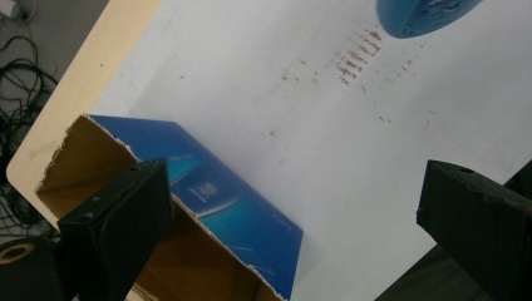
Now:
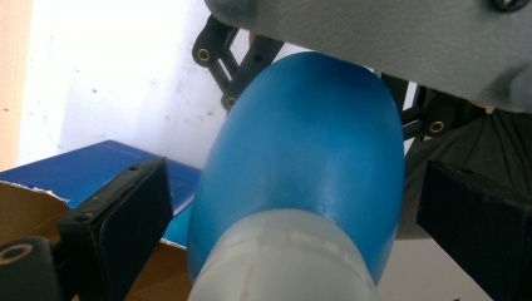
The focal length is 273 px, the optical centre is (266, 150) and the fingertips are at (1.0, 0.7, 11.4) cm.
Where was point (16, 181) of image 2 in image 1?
[106, 127]
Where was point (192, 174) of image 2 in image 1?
[236, 181]
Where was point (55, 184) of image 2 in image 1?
[132, 142]
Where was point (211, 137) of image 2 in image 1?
[263, 154]
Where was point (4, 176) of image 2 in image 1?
[99, 119]
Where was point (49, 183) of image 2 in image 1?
[129, 139]
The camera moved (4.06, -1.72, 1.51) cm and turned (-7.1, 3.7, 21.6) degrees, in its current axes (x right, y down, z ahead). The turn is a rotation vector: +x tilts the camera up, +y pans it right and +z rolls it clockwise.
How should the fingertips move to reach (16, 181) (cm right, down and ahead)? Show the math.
In image 1: (106, 127)
Lens distortion: small
With the camera's turn undone = (106, 127) rotated by (7.1, -3.7, -21.6) degrees = (77, 159)
Disparity in x = 77 − 16 = 61 px
Pixels from centre = 77 − 266 = -189 px
Depth = (focal length × move right − pixels from centre × move ahead) / disparity = (273 × 4.06 − (-189) × 1.51) / 61 = (1108.38 − (-285.39)) / 61 = 1393.77 / 61 = 22.8 cm
Right of the camera = (x − centre x) × depth / focal length = (16 − 266) × 22.8 / 273 = -20.9 cm
Down from the camera = (y − centre y) × depth / focal length = (181 − 150) × 22.8 / 273 = 2.6 cm
From the fingertips = (right, down, depth) − fingertips = (-20.9, 2.6, 22.8) − (1.0, 0.7, 11.4) = (-21.9, 1.9, 11.4) cm
Between the fingers? no
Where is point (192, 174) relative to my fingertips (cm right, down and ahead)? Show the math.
In image 1: (236, 181)
Lens distortion: small
With the camera's turn undone = (236, 181) rotated by (7.1, -3.7, -21.6) degrees = (226, 160)
Disparity in x = 226 − 192 = 34 px
Pixels from centre = 226 − 266 = -40 px
Depth = (focal length × move right − pixels from centre × move ahead) / disparity = (273 × 4.06 − (-40) × 1.51) / 34 = (1108.38 − (-60.4)) / 34 = 1168.78 / 34 = 34.4 cm
Right of the camera = (x − centre x) × depth / focal length = (192 − 266) × 34.4 / 273 = -9.3 cm
Down from the camera = (y − centre y) × depth / focal length = (174 − 150) × 34.4 / 273 = 3.0 cm
From the fingertips = (right, down, depth) − fingertips = (-9.3, 3.0, 34.4) − (1.0, 0.7, 11.4) = (-10.3, 2.3, 23.0) cm
Between the fingers? no
